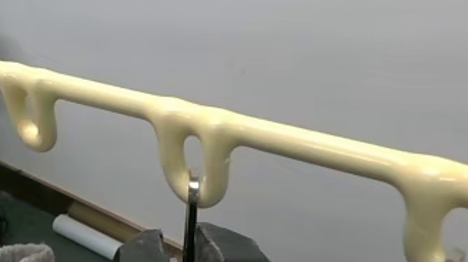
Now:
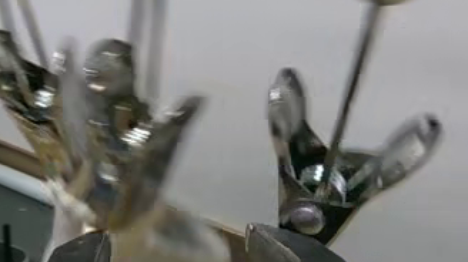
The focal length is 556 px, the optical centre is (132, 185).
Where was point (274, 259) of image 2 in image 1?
on the gripper
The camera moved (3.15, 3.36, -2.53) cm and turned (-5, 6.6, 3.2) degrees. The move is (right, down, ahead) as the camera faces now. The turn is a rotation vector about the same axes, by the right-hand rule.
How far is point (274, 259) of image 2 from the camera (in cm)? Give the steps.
In image 1: it moves with the camera, so can't triangulate
Estimated depth ~ 9.0 cm
